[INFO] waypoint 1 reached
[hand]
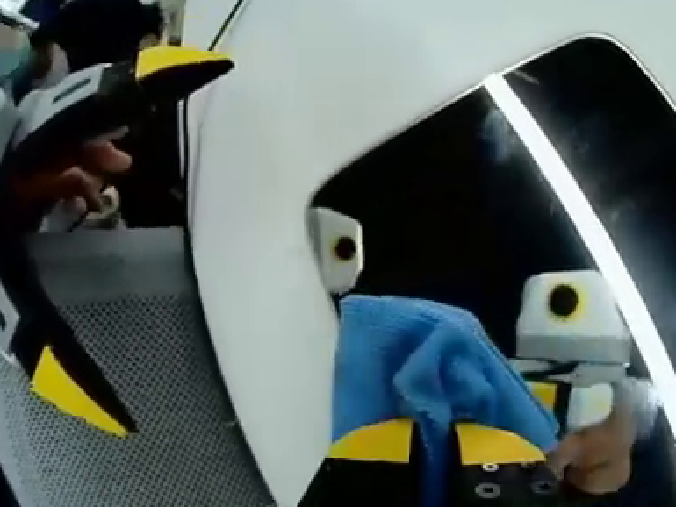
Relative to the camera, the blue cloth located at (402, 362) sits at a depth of 11.8 cm.
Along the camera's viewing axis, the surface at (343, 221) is 16.9 cm out.
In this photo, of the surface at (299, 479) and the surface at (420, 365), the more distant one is the surface at (299, 479).
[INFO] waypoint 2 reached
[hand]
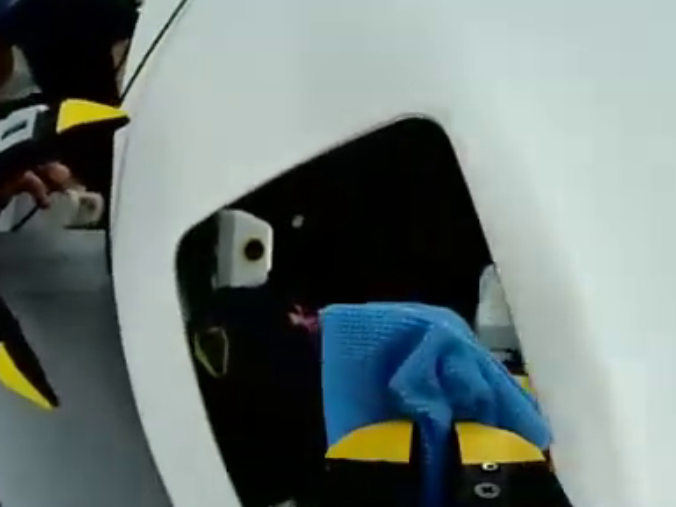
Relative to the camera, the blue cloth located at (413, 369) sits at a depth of 11.0 cm.
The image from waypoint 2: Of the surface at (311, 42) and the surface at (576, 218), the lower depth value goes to the surface at (576, 218).
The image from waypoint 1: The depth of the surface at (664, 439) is 8.0 cm.
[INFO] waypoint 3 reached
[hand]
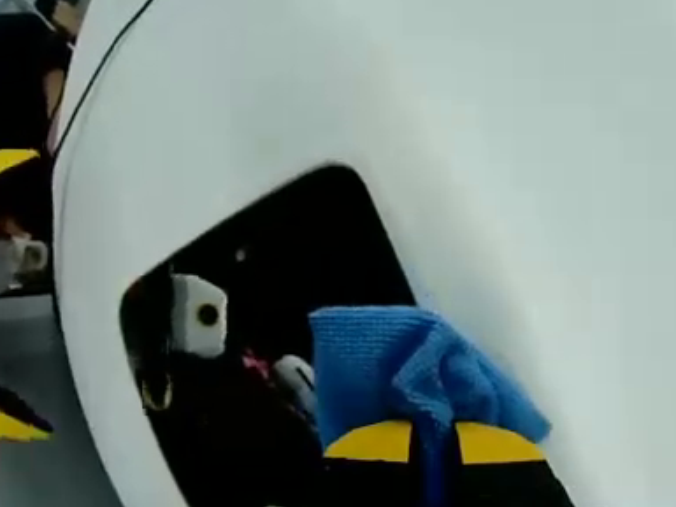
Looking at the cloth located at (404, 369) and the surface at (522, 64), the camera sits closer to the cloth located at (404, 369).
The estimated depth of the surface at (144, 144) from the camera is 20.9 cm.
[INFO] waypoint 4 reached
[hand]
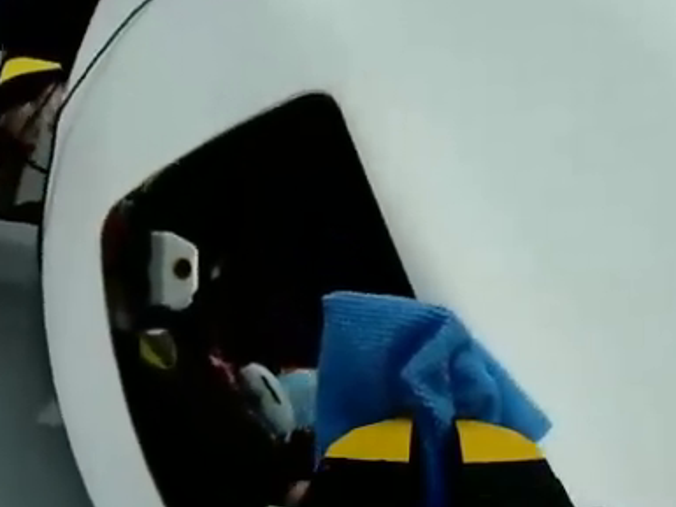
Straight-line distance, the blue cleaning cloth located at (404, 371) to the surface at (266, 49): 19.6 cm.
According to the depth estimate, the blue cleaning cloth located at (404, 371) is 11.1 cm from the camera.
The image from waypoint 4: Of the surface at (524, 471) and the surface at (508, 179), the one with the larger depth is the surface at (508, 179).
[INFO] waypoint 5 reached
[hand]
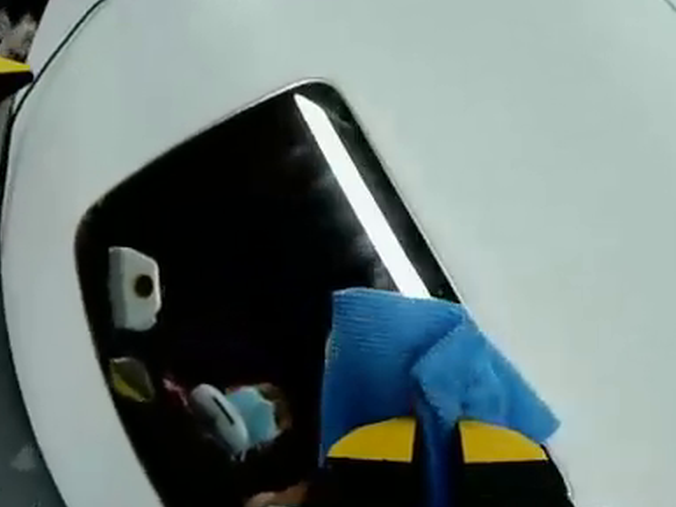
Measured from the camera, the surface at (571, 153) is 14.7 cm away.
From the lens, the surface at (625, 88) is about 15.4 cm away.
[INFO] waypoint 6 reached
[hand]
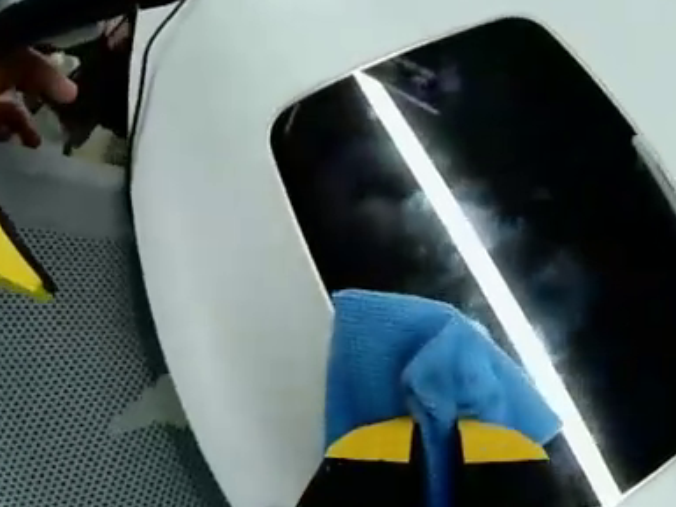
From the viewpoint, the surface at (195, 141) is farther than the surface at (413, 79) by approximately 3.3 cm.
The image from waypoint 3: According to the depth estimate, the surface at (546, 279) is 12.1 cm from the camera.
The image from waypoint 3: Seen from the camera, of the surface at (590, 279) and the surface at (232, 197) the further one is the surface at (232, 197).
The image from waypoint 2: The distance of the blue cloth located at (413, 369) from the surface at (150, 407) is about 21.7 cm.
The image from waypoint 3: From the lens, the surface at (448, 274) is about 13.4 cm away.
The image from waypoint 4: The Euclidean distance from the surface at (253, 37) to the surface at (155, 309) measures 17.2 cm.
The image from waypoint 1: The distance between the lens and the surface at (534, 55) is 13.0 cm.
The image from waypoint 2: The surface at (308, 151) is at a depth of 17.8 cm.
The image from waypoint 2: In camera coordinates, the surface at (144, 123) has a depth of 26.7 cm.
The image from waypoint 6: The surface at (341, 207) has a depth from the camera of 15.4 cm.
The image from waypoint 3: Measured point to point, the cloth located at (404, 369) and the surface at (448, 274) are 4.2 cm apart.
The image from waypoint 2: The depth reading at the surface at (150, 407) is 23.0 cm.
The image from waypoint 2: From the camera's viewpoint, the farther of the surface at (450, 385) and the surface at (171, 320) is the surface at (171, 320).
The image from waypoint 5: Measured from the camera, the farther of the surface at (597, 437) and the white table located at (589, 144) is the white table located at (589, 144).
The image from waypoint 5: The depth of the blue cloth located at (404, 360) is 11.4 cm.
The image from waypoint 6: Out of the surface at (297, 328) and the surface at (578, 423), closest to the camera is the surface at (578, 423).
